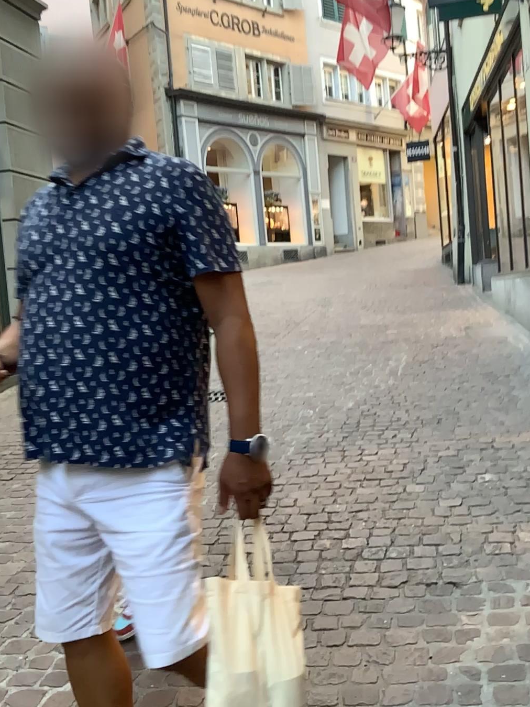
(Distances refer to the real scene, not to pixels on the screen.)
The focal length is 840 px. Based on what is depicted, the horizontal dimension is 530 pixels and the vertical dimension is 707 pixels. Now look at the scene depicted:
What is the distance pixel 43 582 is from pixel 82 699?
0.28 metres

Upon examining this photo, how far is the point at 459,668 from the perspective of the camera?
232 cm

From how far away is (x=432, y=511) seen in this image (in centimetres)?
354

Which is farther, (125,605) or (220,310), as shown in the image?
(125,605)

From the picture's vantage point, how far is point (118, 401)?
1628mm

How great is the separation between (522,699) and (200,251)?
142cm

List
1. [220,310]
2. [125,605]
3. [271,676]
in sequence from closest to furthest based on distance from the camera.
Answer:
[271,676] → [220,310] → [125,605]

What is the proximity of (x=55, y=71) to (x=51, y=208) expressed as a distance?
29 centimetres

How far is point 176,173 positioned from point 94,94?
25 cm

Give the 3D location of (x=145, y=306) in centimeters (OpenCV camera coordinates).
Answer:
(-23, -9, 165)

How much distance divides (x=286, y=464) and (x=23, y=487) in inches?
54.9

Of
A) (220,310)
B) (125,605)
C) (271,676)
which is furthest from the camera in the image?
(125,605)

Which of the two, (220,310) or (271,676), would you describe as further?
(220,310)

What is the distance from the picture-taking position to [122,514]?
1.71 metres

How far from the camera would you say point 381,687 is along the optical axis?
2.28 meters

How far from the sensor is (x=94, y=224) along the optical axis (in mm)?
1679

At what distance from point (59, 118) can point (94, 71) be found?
13 centimetres

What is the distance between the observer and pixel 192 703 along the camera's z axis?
2295mm

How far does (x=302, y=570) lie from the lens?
312 centimetres

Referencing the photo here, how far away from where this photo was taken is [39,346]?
1.69m

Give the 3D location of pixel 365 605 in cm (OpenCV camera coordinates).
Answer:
(33, 82, 276)

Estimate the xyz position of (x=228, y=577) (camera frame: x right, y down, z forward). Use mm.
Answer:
(-69, 417, 1579)
